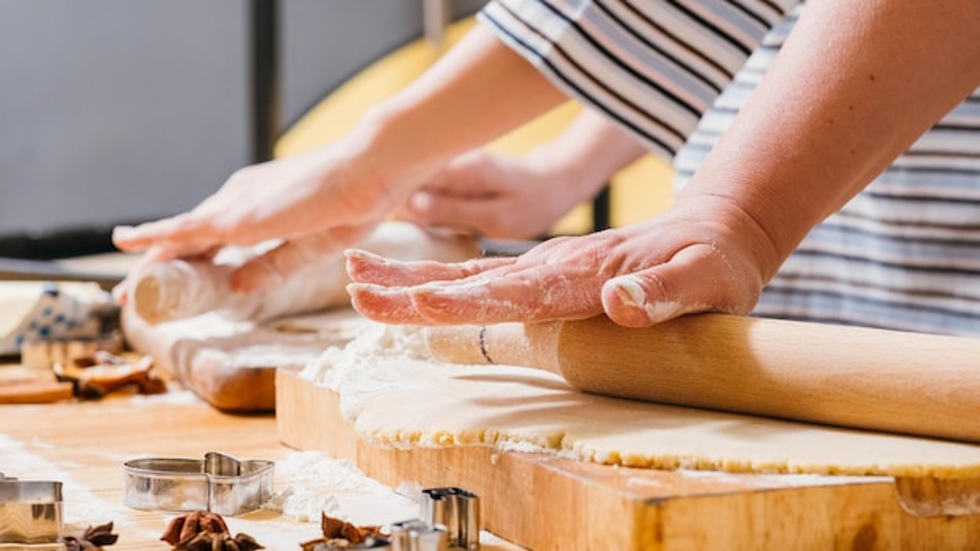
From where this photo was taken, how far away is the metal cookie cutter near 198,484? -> 94.2 centimeters.
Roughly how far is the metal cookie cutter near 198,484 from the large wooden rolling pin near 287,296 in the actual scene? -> 40.6 centimeters.
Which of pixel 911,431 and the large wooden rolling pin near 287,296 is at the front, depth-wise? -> Pixel 911,431.
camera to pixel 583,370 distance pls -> 97.9 centimeters.
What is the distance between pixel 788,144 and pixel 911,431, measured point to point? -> 14.9 centimeters.
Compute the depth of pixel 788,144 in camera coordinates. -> 98.1 centimeters.
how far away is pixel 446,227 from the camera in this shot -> 146.7 centimeters.
